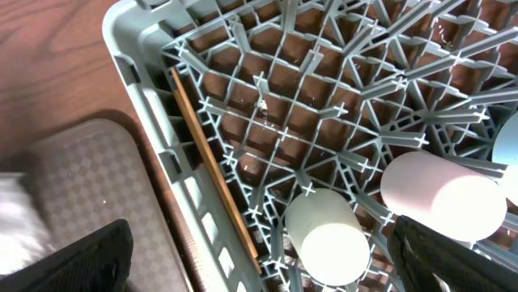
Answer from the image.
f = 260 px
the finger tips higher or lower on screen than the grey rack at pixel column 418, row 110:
Lower
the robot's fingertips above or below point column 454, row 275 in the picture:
Above
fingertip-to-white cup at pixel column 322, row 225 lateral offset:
Right: 0.055 metres
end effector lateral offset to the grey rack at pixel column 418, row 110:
Right: 0.184 metres
